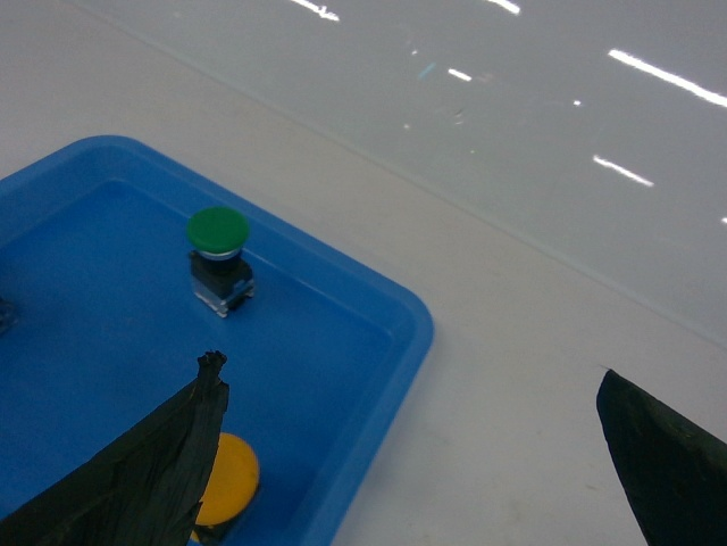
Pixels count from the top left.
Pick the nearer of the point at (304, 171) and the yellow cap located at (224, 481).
the yellow cap located at (224, 481)
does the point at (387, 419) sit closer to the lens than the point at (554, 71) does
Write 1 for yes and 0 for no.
1
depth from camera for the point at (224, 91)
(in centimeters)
50.4 cm
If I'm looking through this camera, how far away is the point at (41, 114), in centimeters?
41.8 cm
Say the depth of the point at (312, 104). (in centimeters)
49.4 cm
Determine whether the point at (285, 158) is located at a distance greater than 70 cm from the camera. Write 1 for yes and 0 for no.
0
